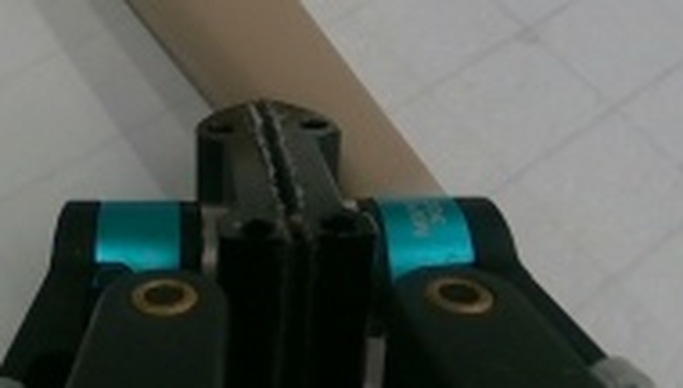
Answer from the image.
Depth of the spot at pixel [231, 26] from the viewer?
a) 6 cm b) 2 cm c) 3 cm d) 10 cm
d)
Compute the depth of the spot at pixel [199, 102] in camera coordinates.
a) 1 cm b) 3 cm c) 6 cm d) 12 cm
d)
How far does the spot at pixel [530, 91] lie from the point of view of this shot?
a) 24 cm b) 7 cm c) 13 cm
c)
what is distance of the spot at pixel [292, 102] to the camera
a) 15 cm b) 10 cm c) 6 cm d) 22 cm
b)
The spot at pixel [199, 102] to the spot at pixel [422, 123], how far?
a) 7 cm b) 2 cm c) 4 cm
c)
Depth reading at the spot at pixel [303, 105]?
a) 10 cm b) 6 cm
a)
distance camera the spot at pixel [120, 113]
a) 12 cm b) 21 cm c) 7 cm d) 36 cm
a)
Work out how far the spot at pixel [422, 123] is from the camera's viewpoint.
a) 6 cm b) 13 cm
b)
